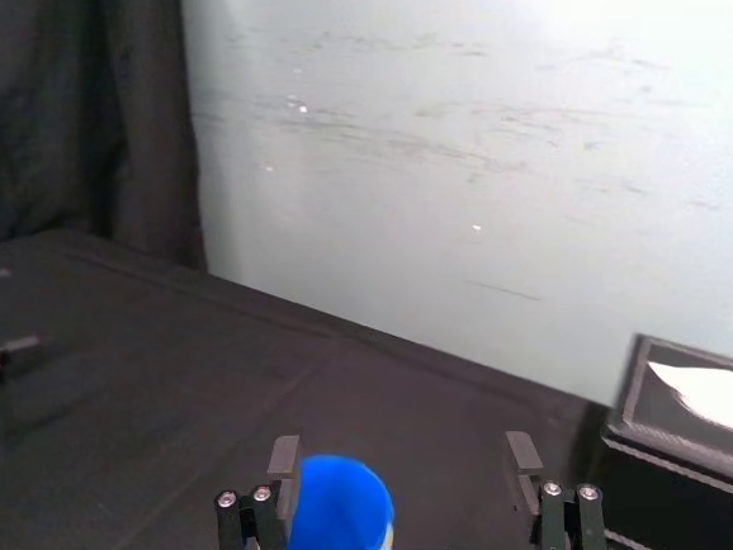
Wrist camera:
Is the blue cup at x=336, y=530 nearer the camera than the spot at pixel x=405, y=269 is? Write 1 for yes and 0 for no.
1

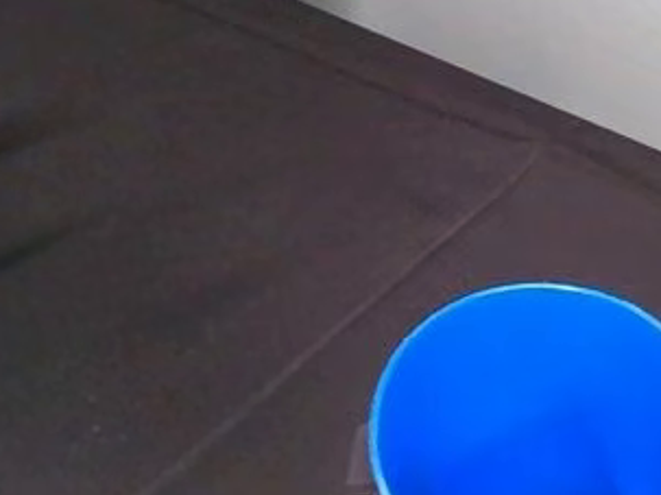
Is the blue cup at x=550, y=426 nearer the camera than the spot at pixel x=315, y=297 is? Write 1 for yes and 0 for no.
1

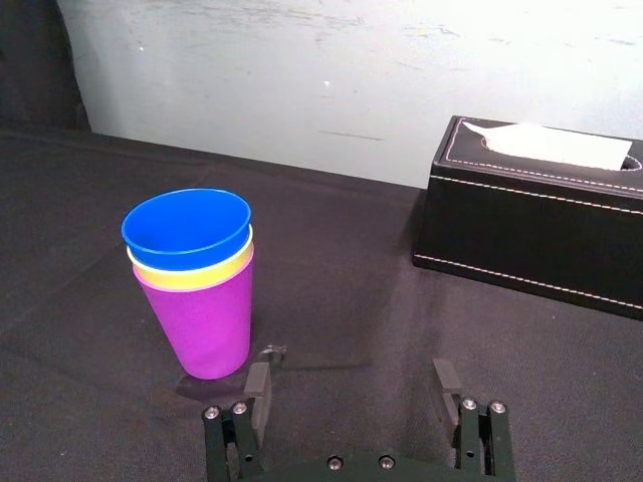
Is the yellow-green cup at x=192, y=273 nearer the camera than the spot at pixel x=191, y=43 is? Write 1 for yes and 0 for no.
1

